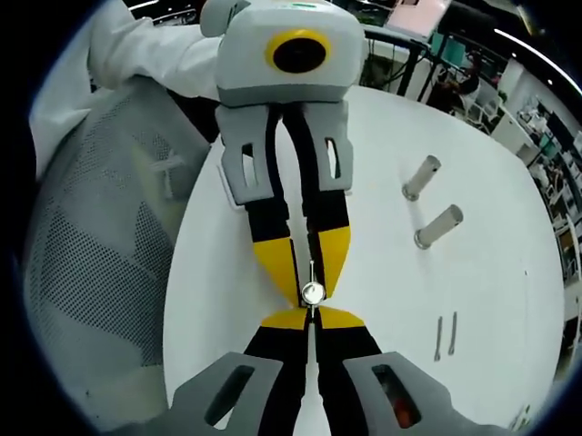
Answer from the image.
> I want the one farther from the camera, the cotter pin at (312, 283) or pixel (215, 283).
pixel (215, 283)
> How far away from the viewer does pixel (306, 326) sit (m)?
about 0.084m
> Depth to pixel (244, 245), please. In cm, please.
about 18.3cm
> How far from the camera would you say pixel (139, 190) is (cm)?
about 17.0cm
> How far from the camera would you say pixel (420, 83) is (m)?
about 1.217m
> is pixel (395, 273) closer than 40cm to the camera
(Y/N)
Y
